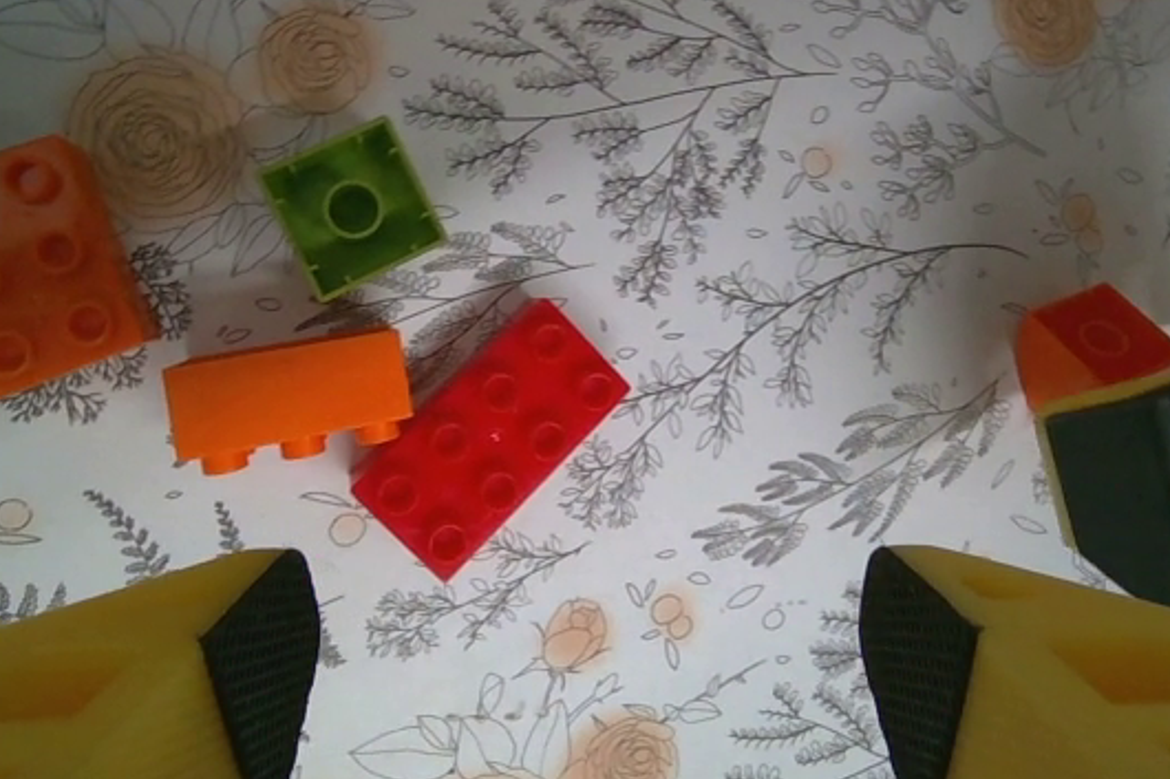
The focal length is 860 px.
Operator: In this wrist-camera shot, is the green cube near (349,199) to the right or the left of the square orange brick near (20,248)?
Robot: Right.
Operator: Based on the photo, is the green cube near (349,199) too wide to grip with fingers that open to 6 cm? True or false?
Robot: False.
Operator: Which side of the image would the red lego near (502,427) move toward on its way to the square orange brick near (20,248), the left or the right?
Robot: Left.
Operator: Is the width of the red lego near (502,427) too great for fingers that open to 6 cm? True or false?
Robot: False.
